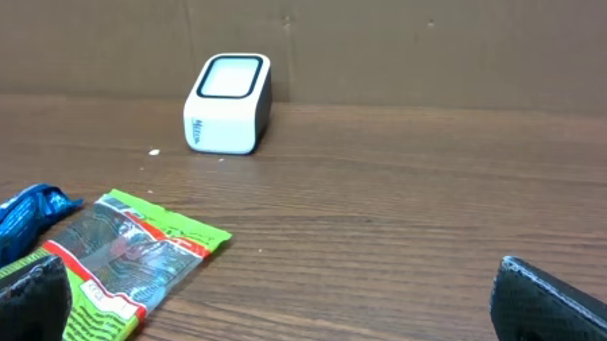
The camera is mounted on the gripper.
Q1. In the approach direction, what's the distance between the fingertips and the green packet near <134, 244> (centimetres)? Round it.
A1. 22 centimetres

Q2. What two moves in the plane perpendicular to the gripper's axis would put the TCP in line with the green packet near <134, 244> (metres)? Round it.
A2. 0.12 metres to the left, 0.18 metres down

